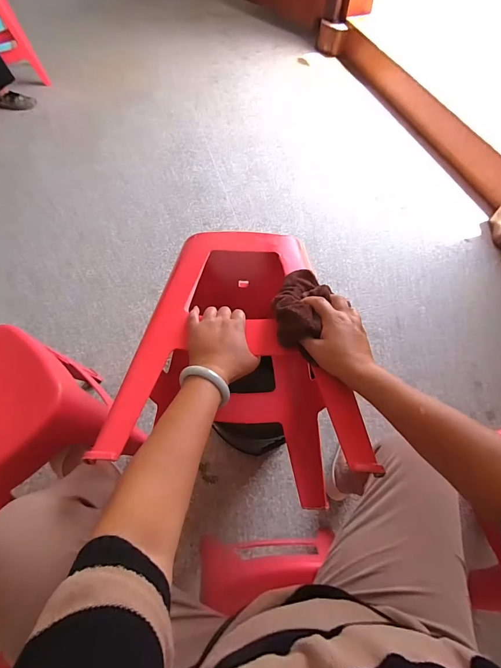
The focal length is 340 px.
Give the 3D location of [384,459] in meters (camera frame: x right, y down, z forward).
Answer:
(0.247, 0.229, 0.661)

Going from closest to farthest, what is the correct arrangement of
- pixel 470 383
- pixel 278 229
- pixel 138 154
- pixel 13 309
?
pixel 470 383 → pixel 13 309 → pixel 278 229 → pixel 138 154

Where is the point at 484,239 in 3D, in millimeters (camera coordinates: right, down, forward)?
(1062, -436, 1569)

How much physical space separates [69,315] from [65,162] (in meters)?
1.041

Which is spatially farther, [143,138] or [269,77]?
[269,77]

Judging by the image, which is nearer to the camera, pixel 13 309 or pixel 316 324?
pixel 316 324

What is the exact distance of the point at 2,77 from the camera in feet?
6.100

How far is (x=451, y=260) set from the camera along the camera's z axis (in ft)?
4.891

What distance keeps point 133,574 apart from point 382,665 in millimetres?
184

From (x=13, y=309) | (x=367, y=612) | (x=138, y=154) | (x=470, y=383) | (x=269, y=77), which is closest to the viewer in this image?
(x=367, y=612)

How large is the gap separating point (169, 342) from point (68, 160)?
181.3cm

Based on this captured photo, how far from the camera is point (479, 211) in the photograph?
5.411 feet

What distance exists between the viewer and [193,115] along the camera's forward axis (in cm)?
199.4

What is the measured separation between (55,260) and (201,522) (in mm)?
1201

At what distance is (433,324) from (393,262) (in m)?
0.324

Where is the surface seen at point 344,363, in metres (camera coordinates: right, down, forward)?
(0.124, 0.037, 0.465)

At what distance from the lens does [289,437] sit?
0.785 m

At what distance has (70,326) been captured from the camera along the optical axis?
4.303ft

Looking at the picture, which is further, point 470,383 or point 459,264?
point 459,264

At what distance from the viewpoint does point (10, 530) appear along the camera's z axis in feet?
1.321

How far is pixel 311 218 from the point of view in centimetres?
163.7

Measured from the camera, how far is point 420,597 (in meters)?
0.472

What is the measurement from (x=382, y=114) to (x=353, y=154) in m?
0.478
